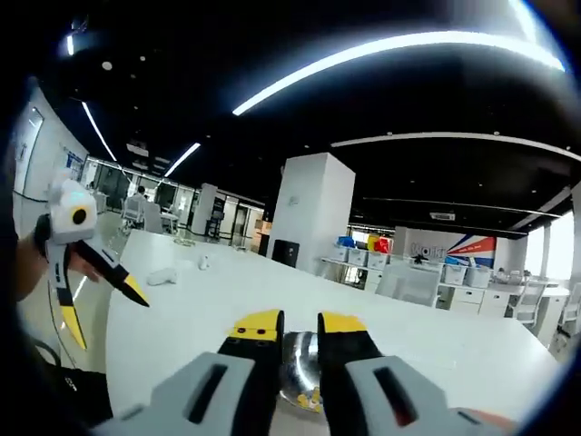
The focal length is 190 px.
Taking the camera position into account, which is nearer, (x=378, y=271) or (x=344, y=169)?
(x=378, y=271)

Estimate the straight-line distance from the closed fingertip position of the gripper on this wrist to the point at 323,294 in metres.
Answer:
0.815

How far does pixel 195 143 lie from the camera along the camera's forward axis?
383.3 centimetres

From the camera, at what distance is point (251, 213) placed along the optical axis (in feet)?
18.644

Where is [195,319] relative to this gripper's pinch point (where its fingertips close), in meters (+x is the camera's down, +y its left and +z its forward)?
(0.192, 0.267, 0.249)

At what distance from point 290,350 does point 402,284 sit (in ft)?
3.938

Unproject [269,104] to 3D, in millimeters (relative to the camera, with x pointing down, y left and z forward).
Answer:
(-1664, 434, 2407)

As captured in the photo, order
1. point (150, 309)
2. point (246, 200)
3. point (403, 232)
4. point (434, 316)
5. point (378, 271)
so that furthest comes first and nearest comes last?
point (403, 232)
point (246, 200)
point (378, 271)
point (434, 316)
point (150, 309)

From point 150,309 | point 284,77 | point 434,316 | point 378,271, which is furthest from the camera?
point 378,271

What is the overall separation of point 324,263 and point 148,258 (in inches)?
110.58

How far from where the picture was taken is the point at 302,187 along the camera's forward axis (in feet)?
11.119

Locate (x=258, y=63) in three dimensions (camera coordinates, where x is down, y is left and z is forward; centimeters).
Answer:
(-179.2, 46.7, 161.7)

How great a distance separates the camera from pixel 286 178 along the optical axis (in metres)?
3.736

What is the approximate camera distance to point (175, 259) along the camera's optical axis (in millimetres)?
838

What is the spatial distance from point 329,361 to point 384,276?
139.6 cm

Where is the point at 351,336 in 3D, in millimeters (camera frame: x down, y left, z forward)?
(54, -24, 74)

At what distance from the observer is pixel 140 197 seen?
3.747 m

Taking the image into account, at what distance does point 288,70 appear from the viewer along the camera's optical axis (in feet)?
5.586

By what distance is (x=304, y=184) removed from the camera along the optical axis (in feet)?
11.083

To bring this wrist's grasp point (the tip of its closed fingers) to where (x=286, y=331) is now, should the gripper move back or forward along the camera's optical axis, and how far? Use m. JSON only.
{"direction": "forward", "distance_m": 0.318}

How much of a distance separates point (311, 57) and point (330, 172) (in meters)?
2.034

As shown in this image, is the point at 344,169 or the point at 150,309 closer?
the point at 150,309

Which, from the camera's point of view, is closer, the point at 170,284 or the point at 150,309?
the point at 150,309

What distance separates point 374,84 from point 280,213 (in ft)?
8.818

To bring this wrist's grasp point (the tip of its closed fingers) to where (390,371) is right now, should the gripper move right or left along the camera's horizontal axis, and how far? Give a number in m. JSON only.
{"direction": "right", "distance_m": 0.020}

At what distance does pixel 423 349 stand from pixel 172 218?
6023 millimetres

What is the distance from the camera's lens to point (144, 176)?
559.6 cm
